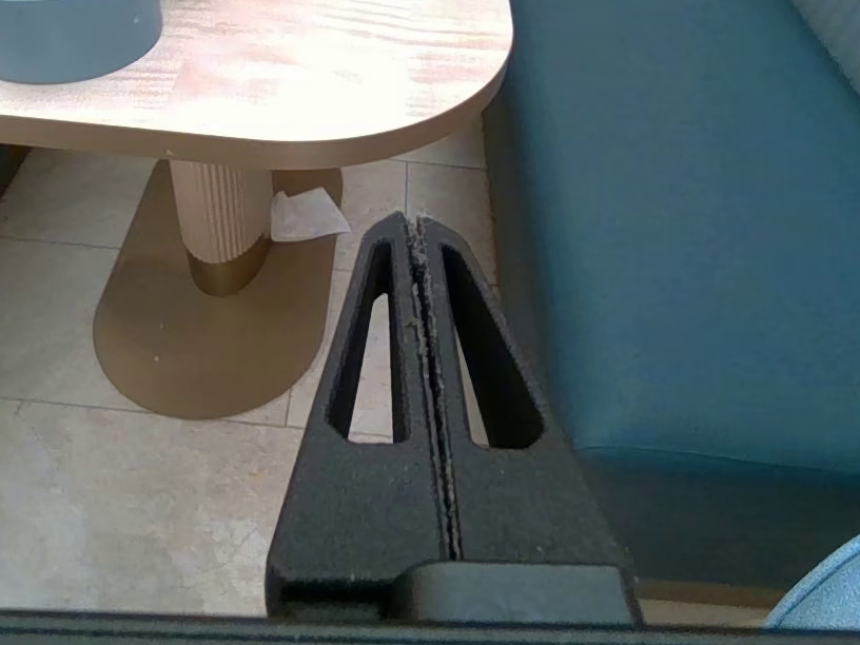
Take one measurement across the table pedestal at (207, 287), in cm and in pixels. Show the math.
Real size ≈ 37.8 cm
Edges: (110, 277), (327, 301)
Size in pixels = √((327 − 110)² + (301 − 277)²) = 218 px
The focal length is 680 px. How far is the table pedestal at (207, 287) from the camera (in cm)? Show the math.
Depth = focal length × real size ÷ size in pixels = 680 × 37.8 ÷ 218 = 117.9 cm
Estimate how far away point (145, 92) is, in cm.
37.7
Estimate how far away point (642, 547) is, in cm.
75.6
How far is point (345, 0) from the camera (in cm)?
45.5
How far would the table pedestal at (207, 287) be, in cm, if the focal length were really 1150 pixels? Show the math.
Depth = focal length × real size ÷ size in pixels = 1150 × 37.8 ÷ 218 = 199.4 cm
